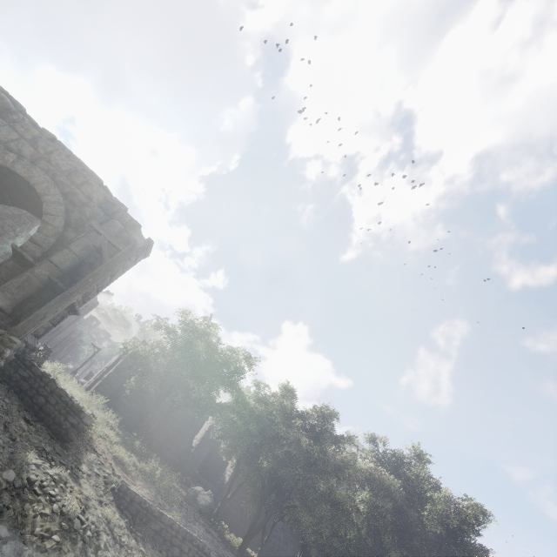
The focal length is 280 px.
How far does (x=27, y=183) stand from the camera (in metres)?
9.62

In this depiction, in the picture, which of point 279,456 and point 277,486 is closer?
point 279,456

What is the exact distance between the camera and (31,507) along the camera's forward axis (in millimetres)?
5352

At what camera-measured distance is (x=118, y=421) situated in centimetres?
1822

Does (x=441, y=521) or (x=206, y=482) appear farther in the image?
(x=206, y=482)

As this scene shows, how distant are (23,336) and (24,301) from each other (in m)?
2.28

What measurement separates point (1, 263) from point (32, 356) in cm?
300

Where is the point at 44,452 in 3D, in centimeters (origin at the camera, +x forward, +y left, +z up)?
(707, 593, -443)

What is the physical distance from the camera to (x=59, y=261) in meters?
9.03

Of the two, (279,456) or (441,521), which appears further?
(441,521)

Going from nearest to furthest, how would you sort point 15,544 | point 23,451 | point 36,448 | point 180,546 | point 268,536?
point 15,544 → point 23,451 → point 36,448 → point 180,546 → point 268,536

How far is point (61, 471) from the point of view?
6891 millimetres

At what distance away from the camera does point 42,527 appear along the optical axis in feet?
17.0

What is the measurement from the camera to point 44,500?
5.70 metres

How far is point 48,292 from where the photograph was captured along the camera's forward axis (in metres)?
8.85

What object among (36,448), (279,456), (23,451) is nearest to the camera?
(23,451)

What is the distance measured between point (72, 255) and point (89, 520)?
7.38 metres

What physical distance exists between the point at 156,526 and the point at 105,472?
88.4 inches

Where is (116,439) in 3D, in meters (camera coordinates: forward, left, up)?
(11.78, 6.87, -6.83)

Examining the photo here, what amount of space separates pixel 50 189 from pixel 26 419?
736 cm

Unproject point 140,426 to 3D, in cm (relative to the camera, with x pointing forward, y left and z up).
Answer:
(2291, 1135, -1220)

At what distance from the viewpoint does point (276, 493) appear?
14609mm

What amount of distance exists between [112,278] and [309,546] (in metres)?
25.8
